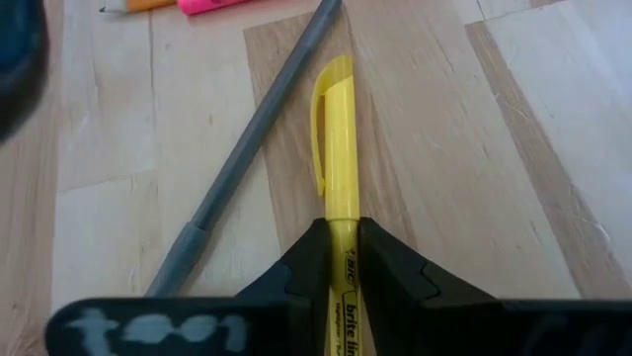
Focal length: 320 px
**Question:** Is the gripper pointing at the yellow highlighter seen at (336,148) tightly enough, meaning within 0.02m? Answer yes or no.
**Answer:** no

